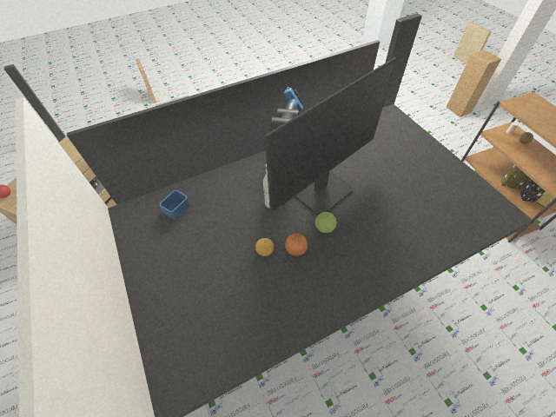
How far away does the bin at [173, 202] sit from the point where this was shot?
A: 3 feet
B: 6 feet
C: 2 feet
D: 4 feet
D: 4 feet
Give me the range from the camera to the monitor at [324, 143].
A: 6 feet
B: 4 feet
B: 4 feet
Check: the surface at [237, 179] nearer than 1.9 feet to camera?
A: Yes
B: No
B: No
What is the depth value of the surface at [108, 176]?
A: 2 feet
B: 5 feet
B: 5 feet
